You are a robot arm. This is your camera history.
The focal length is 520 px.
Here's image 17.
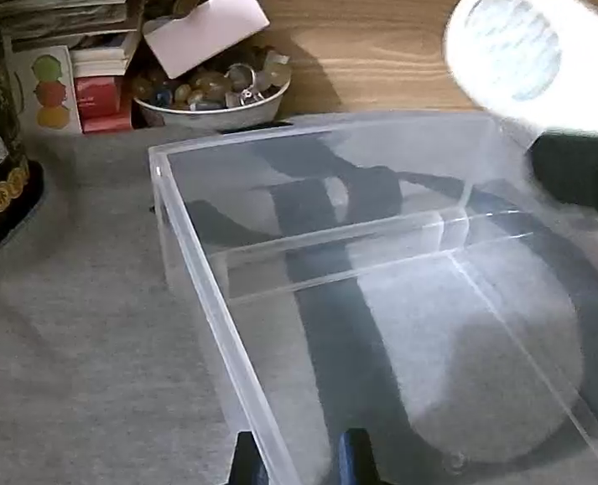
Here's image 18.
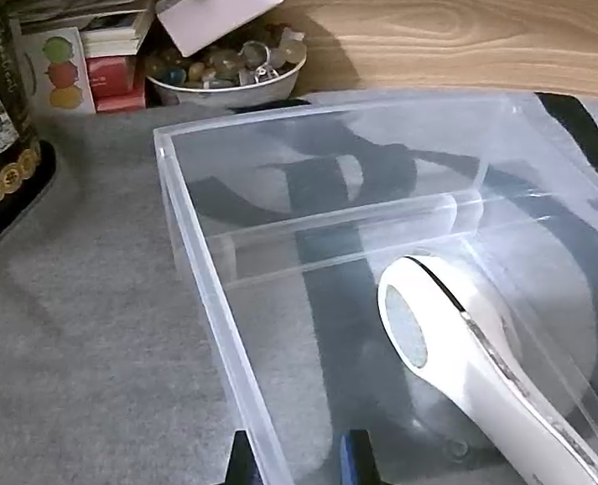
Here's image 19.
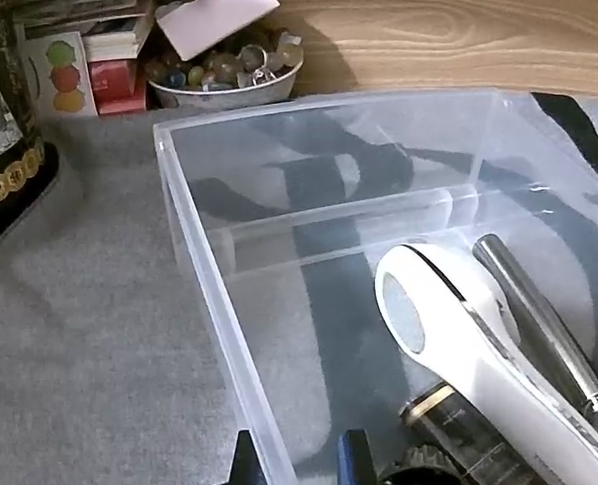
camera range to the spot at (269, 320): 21.7 cm
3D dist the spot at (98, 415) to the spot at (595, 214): 21.6 cm
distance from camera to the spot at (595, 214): 18.8 cm
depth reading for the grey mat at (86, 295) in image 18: 22.3 cm
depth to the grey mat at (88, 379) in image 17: 19.5 cm
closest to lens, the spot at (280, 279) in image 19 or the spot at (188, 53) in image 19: the spot at (280, 279) in image 19
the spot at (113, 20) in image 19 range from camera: 26.6 cm
